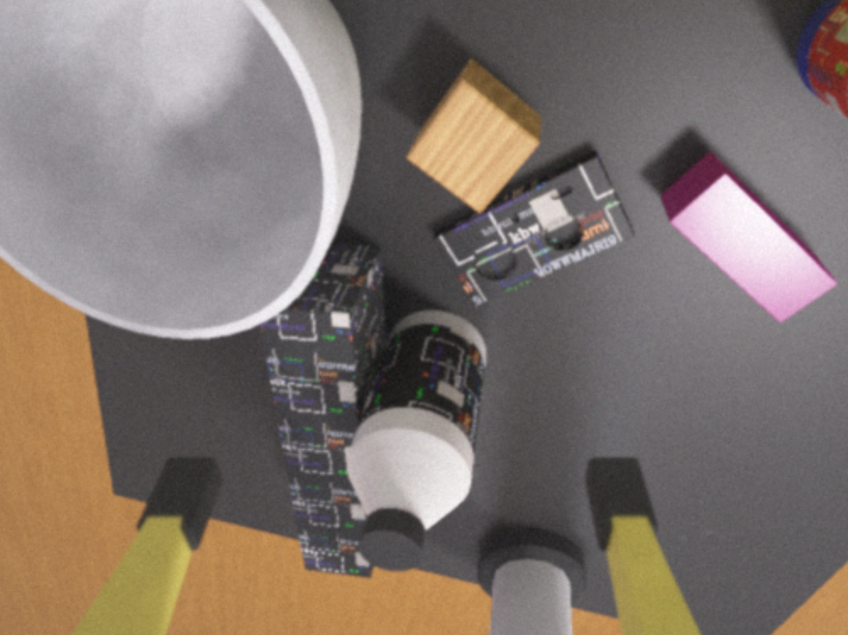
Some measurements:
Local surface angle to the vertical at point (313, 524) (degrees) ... 90 degrees
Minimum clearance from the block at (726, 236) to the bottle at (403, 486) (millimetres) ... 134 mm
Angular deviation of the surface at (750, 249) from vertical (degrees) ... 90 degrees
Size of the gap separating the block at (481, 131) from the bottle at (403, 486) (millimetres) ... 89 mm
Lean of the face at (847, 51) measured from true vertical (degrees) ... 0 degrees
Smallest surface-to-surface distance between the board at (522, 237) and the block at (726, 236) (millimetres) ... 19 mm
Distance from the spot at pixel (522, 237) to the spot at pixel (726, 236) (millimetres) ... 103 mm
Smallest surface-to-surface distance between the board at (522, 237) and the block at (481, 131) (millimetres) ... 12 mm
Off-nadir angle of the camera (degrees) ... 35 degrees
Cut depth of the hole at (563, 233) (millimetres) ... 7 mm
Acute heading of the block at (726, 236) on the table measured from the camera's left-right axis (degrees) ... 37 degrees
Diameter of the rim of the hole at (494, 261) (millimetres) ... 25 mm
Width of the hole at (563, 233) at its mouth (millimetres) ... 21 mm
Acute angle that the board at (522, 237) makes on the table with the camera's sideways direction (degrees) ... 32 degrees
